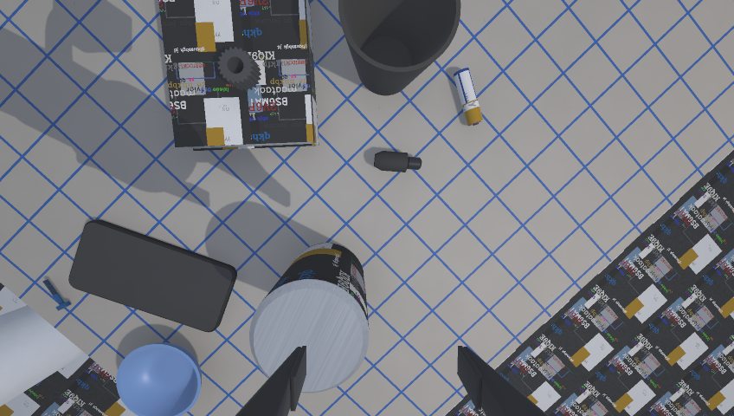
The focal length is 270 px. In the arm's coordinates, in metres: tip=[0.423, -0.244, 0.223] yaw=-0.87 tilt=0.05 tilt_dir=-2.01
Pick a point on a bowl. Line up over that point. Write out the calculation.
Bowl: at (159, 380)
Where the gripper would land: (367, 259)
Error right in the image ≈ -0.209 m
Error up in the image ≈ -0.123 m
Image right, in the arm's axes = (cos(yaw), sin(yaw)) = (cos(-0.87), sin(-0.87)) = (0.645, -0.764)
Image up, in the arm's axes = (-sin(yaw), cos(yaw)) = (0.764, 0.645)
Move = error right × image right + error up × image up = -0.209 × (0.645, -0.764) + (-0.123) × (0.764, 0.645) = (-0.229, 0.080) m
Goal = tip + move = (0.423, -0.244) + (-0.229, 0.080) = (0.194, -0.164) m
Length of the move = √((-0.229)² + 0.080²) = 0.243 m
Lined up before moving (within 0.02 m)? 0.243 ≥ 0.02, so no
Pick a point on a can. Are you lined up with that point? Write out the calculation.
Can: at (315, 317)
Where the gripper would land: (367, 259)
Error right in the image ≈ -0.037 m
Error up in the image ≈ -0.005 m
Image right, in the arm's axes = (cos(yaw), sin(yaw)) = (cos(-0.87), sin(-0.87)) = (0.645, -0.764)
Image up, in the arm's axes = (-sin(yaw), cos(yaw)) = (0.764, 0.645)
Move = error right × image right + error up × image up = -0.037 × (0.645, -0.764) + (-0.005) × (0.764, 0.645) = (-0.028, 0.025) m
Goal = tip + move = (0.423, -0.244) + (-0.028, 0.025) = (0.395, -0.219) m
Length of the move = √((-0.028)² + 0.025²) = 0.038 m
Lined up (within 0.02 m)? 0.038 ≥ 0.02, so no
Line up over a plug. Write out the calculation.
Plug: at (395, 161)
Where the gripper would land: (367, 259)
Error right in the image ≈ 0.024 m
Error up in the image ≈ 0.096 m
Image right, in the arm's axes = (cos(yaw), sin(yaw)) = (cos(-0.87), sin(-0.87)) = (0.645, -0.764)
Image up, in the arm's axes = (-sin(yaw), cos(yaw)) = (0.764, 0.645)
Move = error right × image right + error up × image up = 0.024 × (0.645, -0.764) + 0.096 × (0.764, 0.645) = (0.089, 0.044) m
Goal = tip + move = (0.423, -0.244) + (0.089, 0.044) = (0.512, -0.200) m
Length of the move = √(0.089² + 0.044²) = 0.099 m
Lined up before moving (within 0.02 m)? 0.099 ≥ 0.02, so no
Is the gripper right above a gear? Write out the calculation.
Gear: at (234, 65)
Where the gripper would land: (367, 259)
Error right in the image ≈ -0.112 m
Error up in the image ≈ 0.170 m
Image right, in the arm's axes = (cos(yaw), sin(yaw)) = (cos(-0.87), sin(-0.87)) = (0.645, -0.764)
Image up, in the arm's axes = (-sin(yaw), cos(yaw)) = (0.764, 0.645)
Move = error right × image right + error up × image up = -0.112 × (0.645, -0.764) + 0.170 × (0.764, 0.645) = (0.058, 0.195) m
Goal = tip + move = (0.423, -0.244) + (0.058, 0.195) = (0.481, -0.049) m
Length of the move = √(0.058² + 0.195²) = 0.203 m
Lined up (within 0.02 m)? 0.203 ≥ 0.02, so no
